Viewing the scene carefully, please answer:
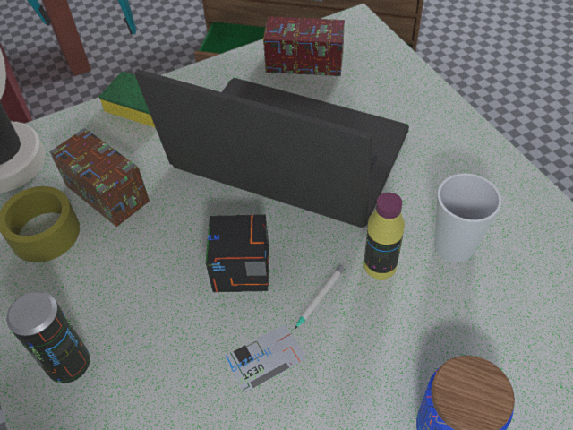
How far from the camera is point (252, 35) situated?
2.214m

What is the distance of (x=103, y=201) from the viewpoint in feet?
2.822

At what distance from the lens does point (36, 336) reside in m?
0.659

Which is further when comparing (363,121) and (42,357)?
(363,121)

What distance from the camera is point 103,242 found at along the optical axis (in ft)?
2.901

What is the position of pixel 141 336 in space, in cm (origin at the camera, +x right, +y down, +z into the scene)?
(-18.3, 15.2, 79.3)

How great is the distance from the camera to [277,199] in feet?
2.995

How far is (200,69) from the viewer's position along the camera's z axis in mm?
1105

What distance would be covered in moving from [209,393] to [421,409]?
0.244m

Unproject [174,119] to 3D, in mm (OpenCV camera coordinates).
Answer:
(-151, -128, 848)

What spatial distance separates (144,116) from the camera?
100.5 centimetres

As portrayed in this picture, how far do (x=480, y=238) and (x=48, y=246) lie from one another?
22.34 inches

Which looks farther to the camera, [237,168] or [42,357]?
[237,168]

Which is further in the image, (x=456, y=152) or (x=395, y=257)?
(x=456, y=152)

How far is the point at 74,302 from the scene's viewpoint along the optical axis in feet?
2.712

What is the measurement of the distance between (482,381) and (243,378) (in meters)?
0.277

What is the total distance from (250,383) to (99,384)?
181 millimetres
